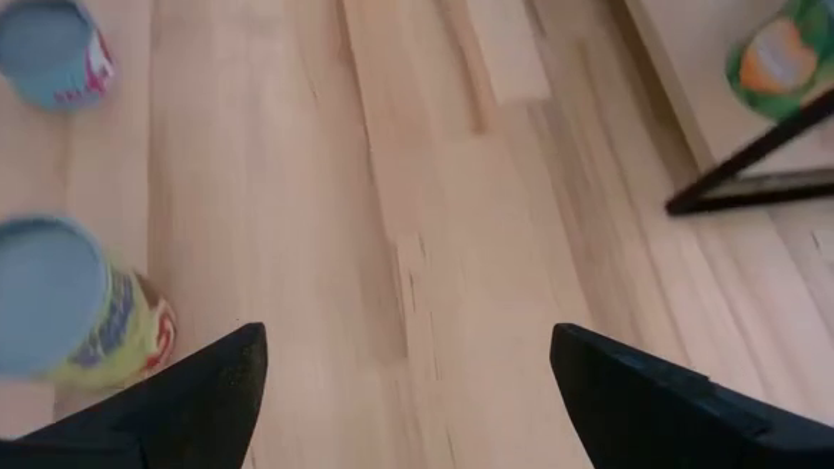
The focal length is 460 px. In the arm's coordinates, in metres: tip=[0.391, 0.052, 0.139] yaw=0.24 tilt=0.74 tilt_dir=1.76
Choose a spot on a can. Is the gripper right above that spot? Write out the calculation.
Can: at (43, 313)
Spot straight below the gripper: (379, 399)
Error right in the picture ≈ -0.133 m
Error up in the picture ≈ 0.022 m
Picture right, in the arm's axes = (cos(yaw), sin(yaw)) = (cos(0.24), sin(0.24)) = (0.971, 0.238)
Picture up, in the arm's axes = (-sin(yaw), cos(yaw)) = (-0.238, 0.971)
Move = error right · picture right + error up · picture up = -0.133 · (0.971, 0.238) + 0.022 · (-0.238, 0.971) = (-0.134, -0.010) m
New position = tip + move = (0.391, 0.052) + (-0.134, -0.010) = (0.257, 0.042) m
Distance to move = √((-0.134)² + (-0.010)²) = 0.134 m
Lined up (within 0.02 m)? 0.134 ≥ 0.02, so no
